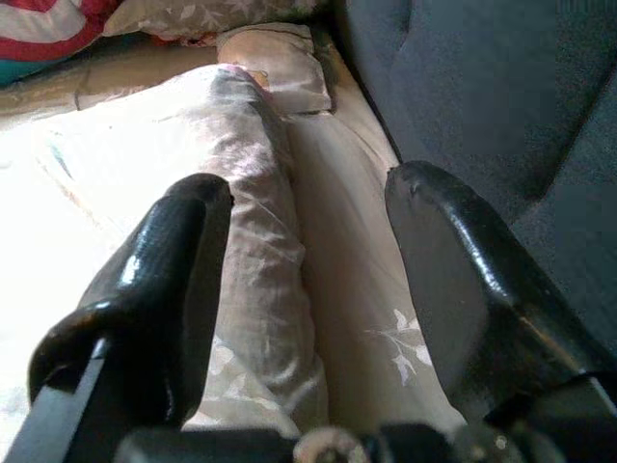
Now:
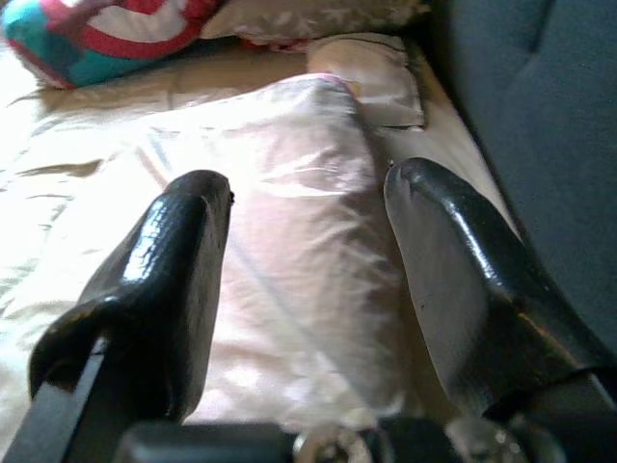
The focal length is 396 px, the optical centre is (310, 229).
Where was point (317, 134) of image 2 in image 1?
[215, 123]
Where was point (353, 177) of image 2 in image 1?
[250, 161]
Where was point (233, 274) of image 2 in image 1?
hidden
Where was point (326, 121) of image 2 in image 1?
[224, 110]
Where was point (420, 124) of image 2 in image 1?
[328, 108]
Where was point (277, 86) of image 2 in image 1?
[177, 79]
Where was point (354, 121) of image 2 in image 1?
[253, 108]
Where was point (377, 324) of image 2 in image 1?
[271, 296]
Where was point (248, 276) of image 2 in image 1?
hidden
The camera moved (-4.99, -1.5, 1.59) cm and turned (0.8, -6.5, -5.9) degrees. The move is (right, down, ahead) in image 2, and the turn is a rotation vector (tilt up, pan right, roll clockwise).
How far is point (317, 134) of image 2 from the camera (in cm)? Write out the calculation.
In image 1: (215, 123)
Lens distortion: small
With the camera's turn undone = (215, 123) rotated by (-0.8, 6.5, 5.9) degrees = (272, 124)
Parallax in x = 272 - 317 = -45 px
Pixels from centre = 272 - 310 = -38 px
Depth = (focal length · move right - pixels from centre · move ahead) / parallax = (396 · (-4.99) - (-38) · 1.59) / (-45) = (-1976.04 - (-60.42)) / (-45) = -1915.62 / (-45) = 42.6 cm
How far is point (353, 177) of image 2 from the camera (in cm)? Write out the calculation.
In image 1: (250, 161)
Lens distortion: small
With the camera's turn undone = (250, 161) rotated by (-0.8, 6.5, 5.9) degrees = (302, 164)
Parallax in x = 302 - 353 = -51 px
Pixels from centre = 302 - 310 = -8 px
Depth = (focal length · move right - pixels from centre · move ahead) / parallax = (396 · (-4.99) - (-8) · 1.59) / (-51) = (-1976.04 - (-12.72)) / (-51) = -1963.32 / (-51) = 38.5 cm
